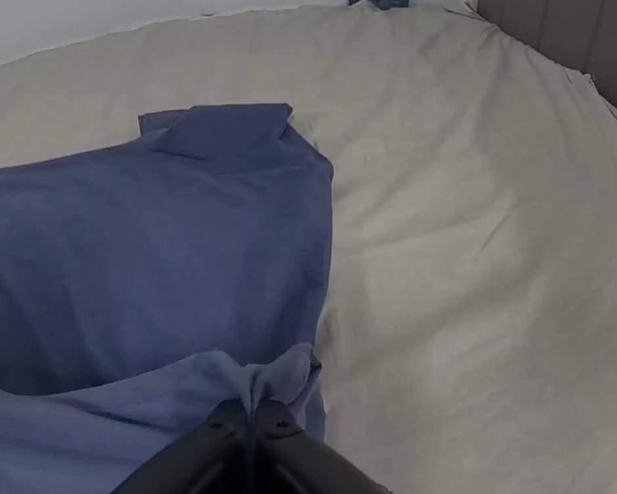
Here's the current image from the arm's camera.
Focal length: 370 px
Find the depth of pixel (468, 427). (Unit: centimetres) Leave out the unit.
21.9
Which is further off, pixel (385, 132) or pixel (329, 210)?
pixel (385, 132)
40cm: is pixel (167, 291) farther than that from the camera? (Y/N)
N
Estimate the true distance between pixel (77, 44) and pixel (385, 132). (Unit: centimetres) Leave out the unit.
84.6
Pixel (77, 44) is how far from the camera, in centimetres? Leave out the unit.
74.3
Can you measure pixel (329, 210) to pixel (203, 185), in centimetres? Leave out the unit.
12.2
